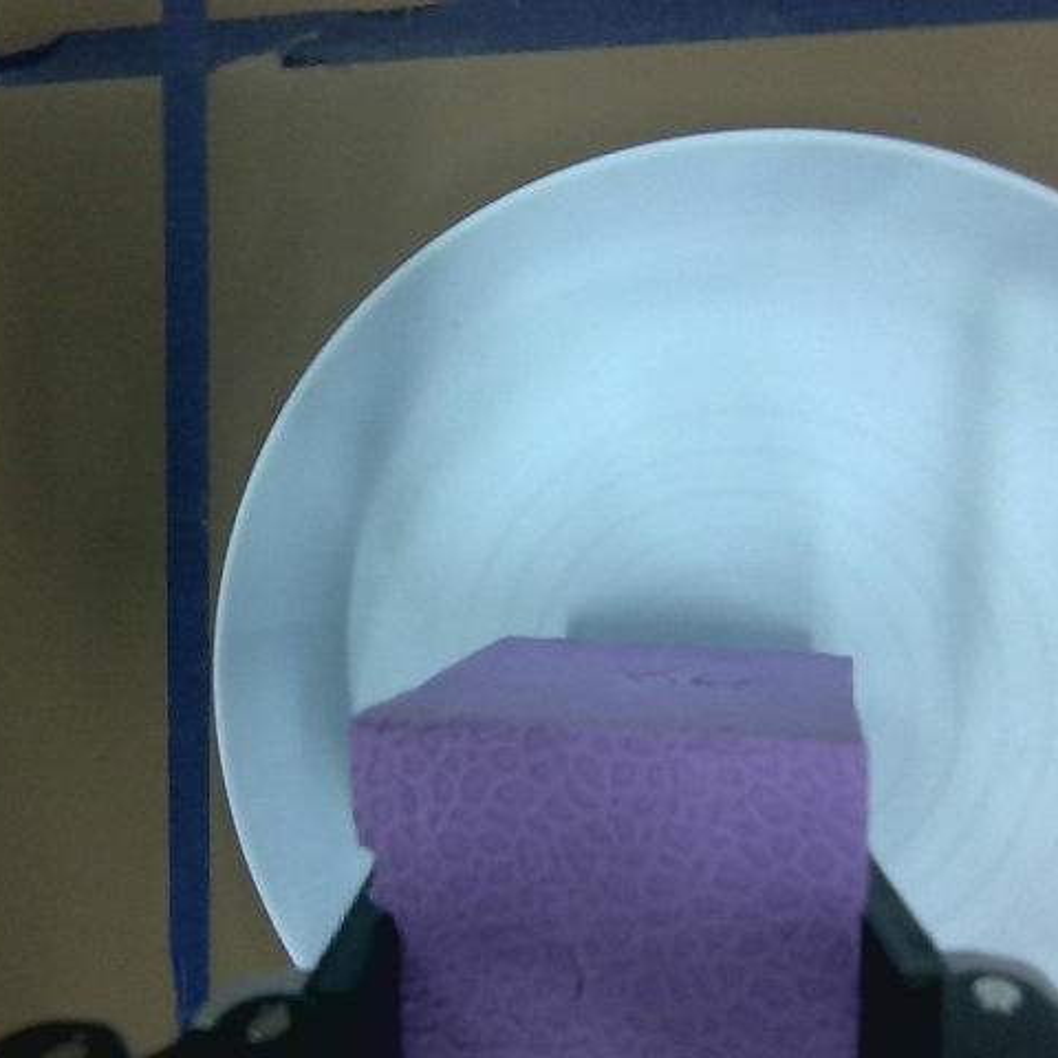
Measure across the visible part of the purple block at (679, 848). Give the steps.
True size ≈ 6.1 cm
Edge pixels: (371, 848), (865, 848)
Size in pixels = 865 − 371 = 494 px
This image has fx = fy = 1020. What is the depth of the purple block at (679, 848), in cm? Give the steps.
Depth = focal length × true size ÷ size in pixels = 1020 × 6.1 ÷ 494 = 12.6 cm
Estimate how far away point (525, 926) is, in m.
0.129
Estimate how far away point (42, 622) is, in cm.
23.0
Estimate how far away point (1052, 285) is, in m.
0.167
